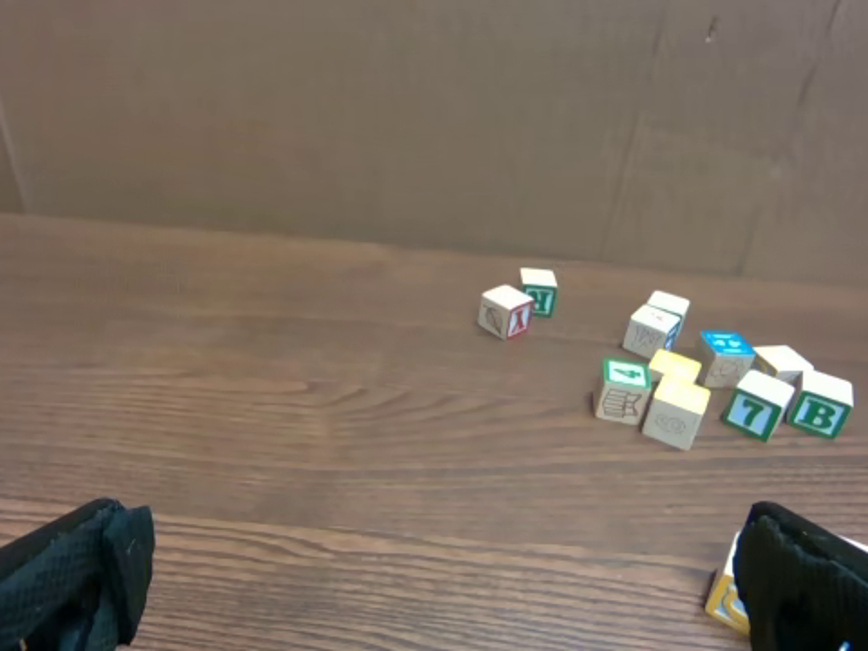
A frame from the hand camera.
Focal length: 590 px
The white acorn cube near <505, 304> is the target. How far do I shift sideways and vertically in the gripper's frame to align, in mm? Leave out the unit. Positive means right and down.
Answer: [+65, +114]
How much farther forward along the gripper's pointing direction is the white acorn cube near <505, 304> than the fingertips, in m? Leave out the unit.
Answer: 0.350
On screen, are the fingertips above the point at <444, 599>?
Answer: yes
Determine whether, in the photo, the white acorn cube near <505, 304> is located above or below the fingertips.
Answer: above
